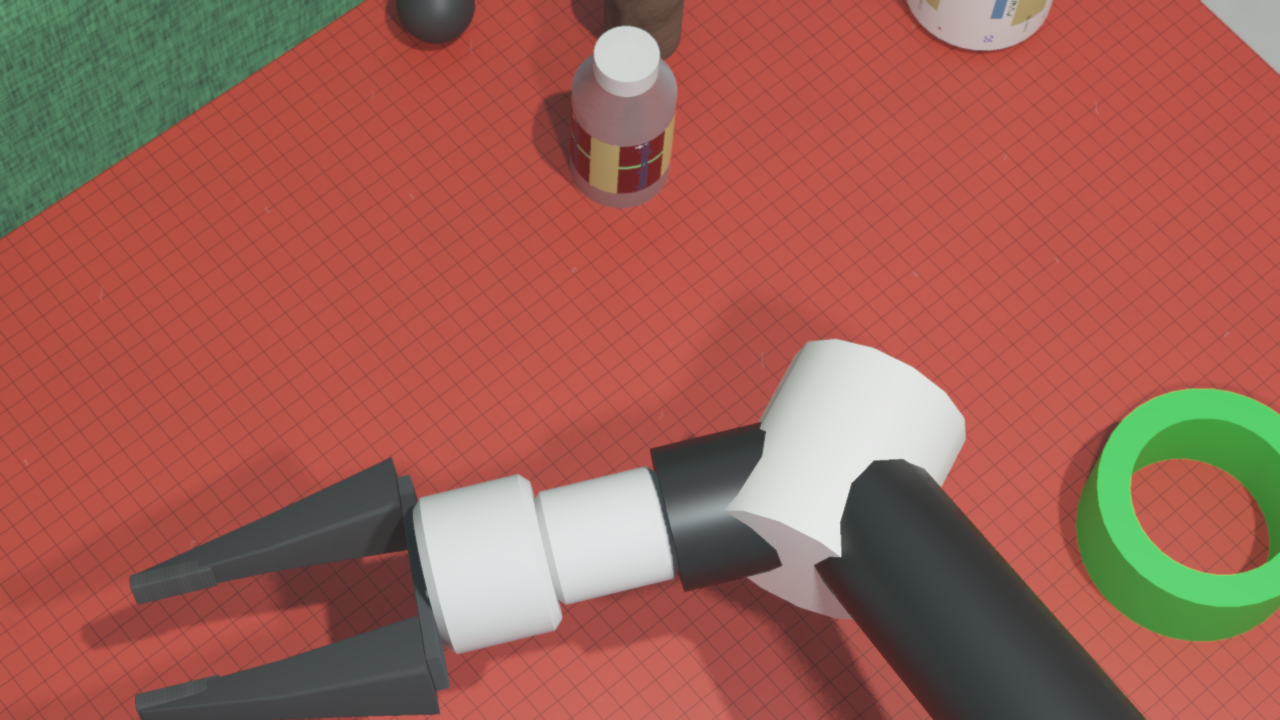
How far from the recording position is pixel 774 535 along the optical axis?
3.137ft

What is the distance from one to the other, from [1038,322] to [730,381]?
15.4 cm

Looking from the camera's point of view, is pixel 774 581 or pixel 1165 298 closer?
pixel 774 581

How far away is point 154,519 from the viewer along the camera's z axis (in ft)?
3.70

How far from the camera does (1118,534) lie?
3.585ft

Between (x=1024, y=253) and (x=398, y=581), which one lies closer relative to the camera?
(x=398, y=581)

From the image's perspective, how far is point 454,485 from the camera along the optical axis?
1.14 m

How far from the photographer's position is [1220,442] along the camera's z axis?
113.9 centimetres

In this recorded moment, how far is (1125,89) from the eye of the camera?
4.096 ft

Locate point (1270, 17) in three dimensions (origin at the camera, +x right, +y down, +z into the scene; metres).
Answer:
(0.563, -0.306, 2.193)

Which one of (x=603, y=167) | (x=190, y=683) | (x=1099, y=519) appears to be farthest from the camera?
(x=603, y=167)

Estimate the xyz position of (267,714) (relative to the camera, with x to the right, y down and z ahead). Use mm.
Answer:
(-144, 137, 951)

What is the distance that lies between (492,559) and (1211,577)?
0.34 meters

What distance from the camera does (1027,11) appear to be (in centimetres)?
122.4

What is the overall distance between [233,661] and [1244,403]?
0.47m

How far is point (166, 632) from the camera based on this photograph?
110.6cm

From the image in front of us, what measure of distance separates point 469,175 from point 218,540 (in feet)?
0.91
